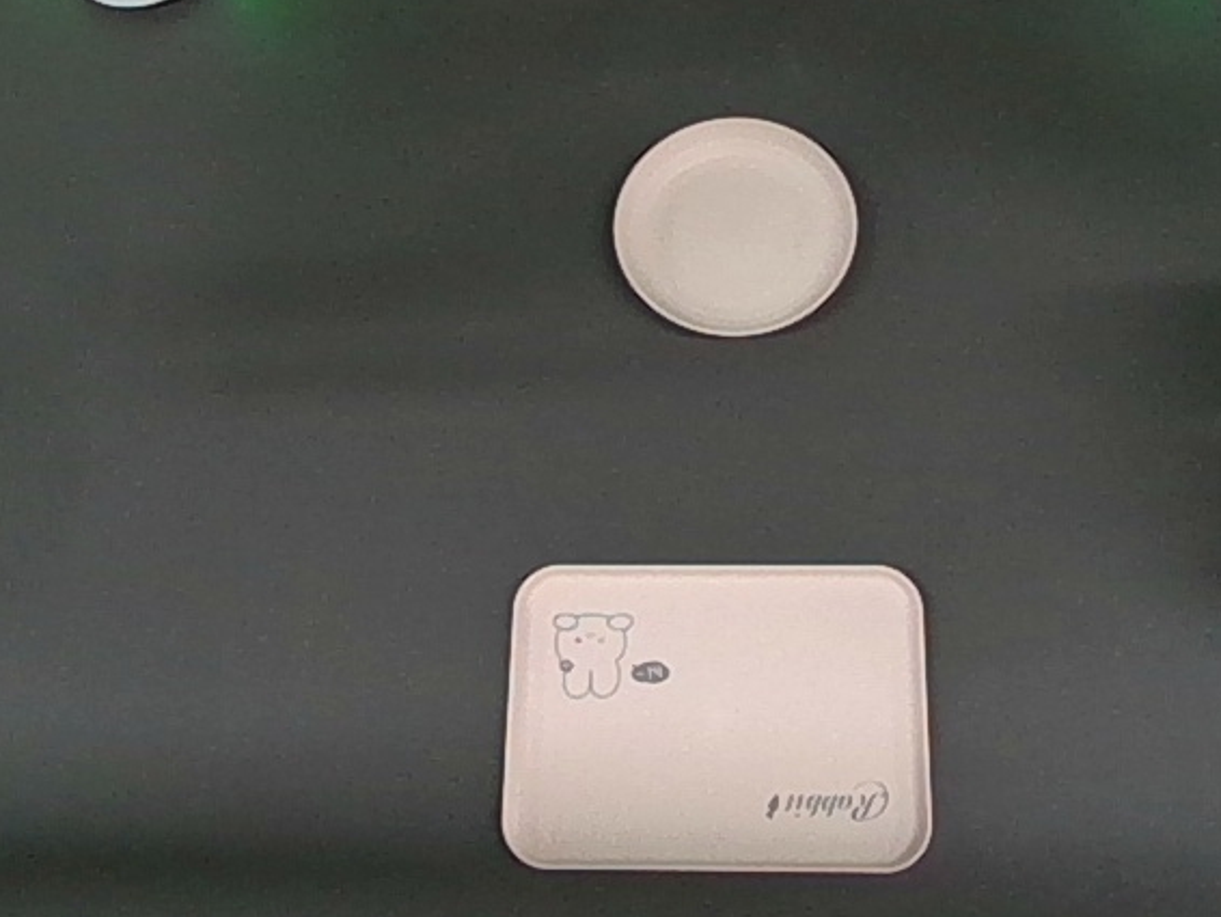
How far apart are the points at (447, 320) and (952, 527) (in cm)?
43.6
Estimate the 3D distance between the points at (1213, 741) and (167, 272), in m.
0.897
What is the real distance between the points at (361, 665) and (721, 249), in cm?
43.4
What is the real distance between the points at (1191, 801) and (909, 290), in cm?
43.7
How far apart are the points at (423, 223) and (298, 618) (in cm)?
34.2
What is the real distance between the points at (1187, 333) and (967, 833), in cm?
42.7
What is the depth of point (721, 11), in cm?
122.9
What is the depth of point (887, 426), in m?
1.099
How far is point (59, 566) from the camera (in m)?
1.088
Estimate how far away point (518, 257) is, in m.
1.164
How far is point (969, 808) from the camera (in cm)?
99.6
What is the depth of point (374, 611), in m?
1.068
